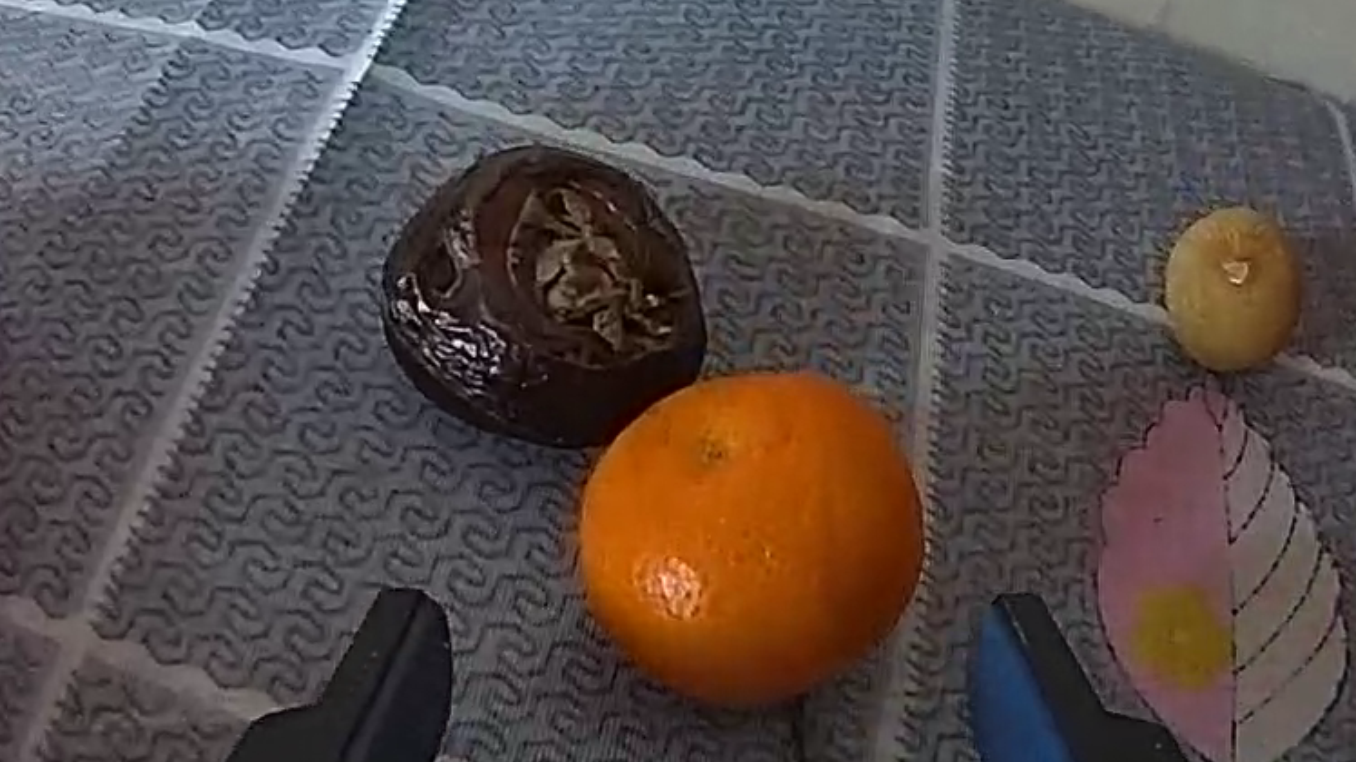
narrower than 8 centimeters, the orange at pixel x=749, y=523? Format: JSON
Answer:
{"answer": true}
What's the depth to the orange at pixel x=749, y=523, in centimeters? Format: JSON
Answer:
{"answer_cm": 11.5}
